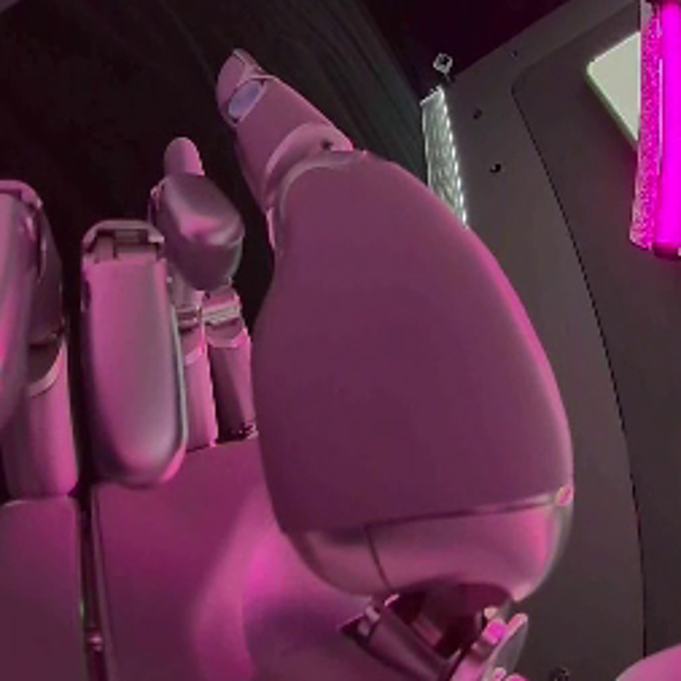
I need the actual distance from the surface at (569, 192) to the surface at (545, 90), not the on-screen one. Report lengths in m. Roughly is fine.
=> Straight line: 0.7 m.
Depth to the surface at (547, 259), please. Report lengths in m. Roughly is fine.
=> Approximately 1.5 m.
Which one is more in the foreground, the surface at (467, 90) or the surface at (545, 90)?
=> the surface at (545, 90)
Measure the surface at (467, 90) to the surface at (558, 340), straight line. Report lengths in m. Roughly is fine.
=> ~1.6 m
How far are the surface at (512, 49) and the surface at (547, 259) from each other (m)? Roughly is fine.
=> Roughly 1.4 m in a straight line.
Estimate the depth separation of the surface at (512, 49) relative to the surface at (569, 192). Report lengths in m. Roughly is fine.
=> The surface at (512, 49) is farther by 0.5 m.
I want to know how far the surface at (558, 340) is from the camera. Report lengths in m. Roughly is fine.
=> About 1.3 m from the camera.
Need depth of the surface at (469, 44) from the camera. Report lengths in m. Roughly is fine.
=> 2.1 m, roughly.
